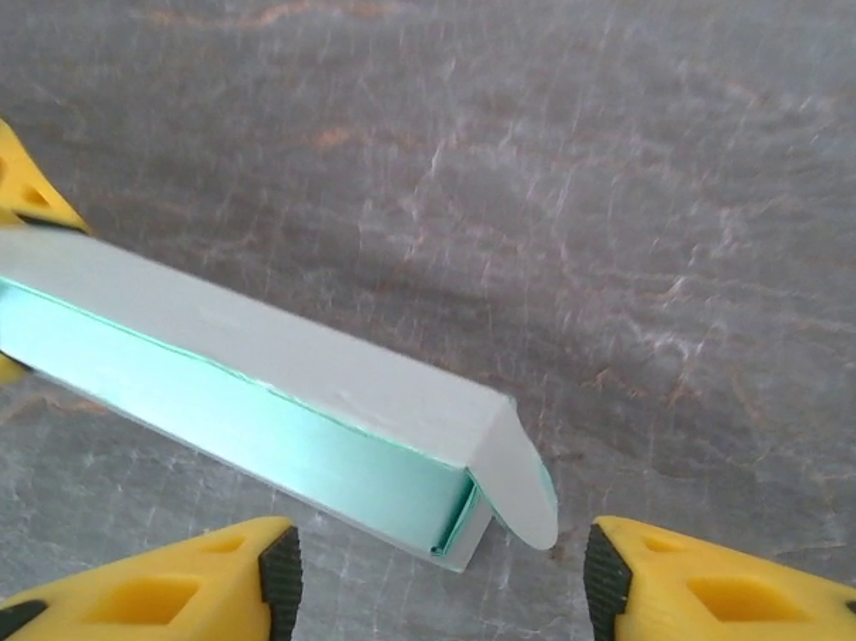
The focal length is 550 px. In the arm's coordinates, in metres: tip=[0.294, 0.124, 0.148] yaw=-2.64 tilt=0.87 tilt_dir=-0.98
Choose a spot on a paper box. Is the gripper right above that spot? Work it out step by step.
Paper box: pixel (414, 452)
Where the gripper would land: (477, 561)
Error right in the image: about -0.005 m
Error up in the image: about 0.015 m
Image right, in the arm's axes = (cos(yaw), sin(yaw)) = (cos(-2.64), sin(-2.64)) = (-0.877, -0.481)
Image up, in the arm's axes = (-sin(yaw), cos(yaw)) = (0.481, -0.877)
Move = error right * image right + error up * image up = -0.005 * (-0.877, -0.481) + 0.015 * (0.481, -0.877) = (0.012, -0.011) m
Target = tip + move = (0.294, 0.124) + (0.012, -0.011) = (0.306, 0.113) m
Length of the move = sqrt(0.012^2 + (-0.011)^2) = 0.016 m
Lined up (within 0.02 m)? 0.016 < 0.02, so yes
